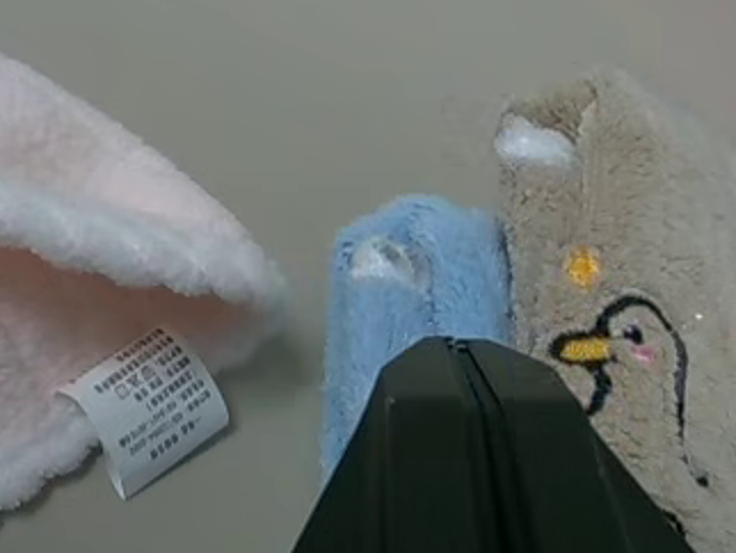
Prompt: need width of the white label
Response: 21 mm.

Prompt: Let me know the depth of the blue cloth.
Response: 147 mm.

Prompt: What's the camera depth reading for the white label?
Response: 150 mm.

